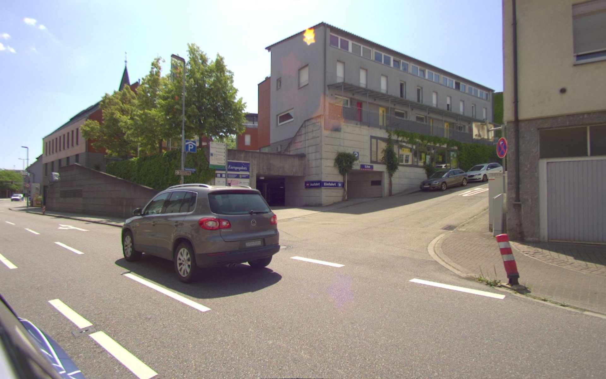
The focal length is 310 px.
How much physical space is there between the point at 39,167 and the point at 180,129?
153 ft

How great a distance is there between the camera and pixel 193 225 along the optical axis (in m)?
5.17

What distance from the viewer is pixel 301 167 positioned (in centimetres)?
2259

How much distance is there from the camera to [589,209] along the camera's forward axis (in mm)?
7744

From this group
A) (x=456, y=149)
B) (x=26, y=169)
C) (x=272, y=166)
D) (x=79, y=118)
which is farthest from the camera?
(x=26, y=169)

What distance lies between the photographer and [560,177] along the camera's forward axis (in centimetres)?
808

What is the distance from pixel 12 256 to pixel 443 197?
19857mm

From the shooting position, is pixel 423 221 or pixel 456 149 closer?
pixel 423 221

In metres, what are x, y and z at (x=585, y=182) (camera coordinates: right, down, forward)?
(7.11, -0.15, 7.79)

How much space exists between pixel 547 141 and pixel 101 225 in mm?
19063

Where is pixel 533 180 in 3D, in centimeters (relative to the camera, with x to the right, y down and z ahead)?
(614, -19, 821)

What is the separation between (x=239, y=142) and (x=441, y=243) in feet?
156

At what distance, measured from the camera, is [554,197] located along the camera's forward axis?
320 inches

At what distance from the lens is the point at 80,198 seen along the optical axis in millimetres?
28587

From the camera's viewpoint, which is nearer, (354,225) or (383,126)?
(354,225)

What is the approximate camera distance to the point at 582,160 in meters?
7.85

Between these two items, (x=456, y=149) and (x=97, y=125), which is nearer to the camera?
(x=456, y=149)

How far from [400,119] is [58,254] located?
26.9 metres

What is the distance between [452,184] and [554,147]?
16691mm

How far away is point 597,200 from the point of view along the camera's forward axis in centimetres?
766

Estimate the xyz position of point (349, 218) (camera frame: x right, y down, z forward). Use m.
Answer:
(2.36, 1.32, 14.46)

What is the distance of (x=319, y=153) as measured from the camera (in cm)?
2147

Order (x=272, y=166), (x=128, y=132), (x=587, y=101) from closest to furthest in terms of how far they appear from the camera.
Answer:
(x=587, y=101) < (x=272, y=166) < (x=128, y=132)
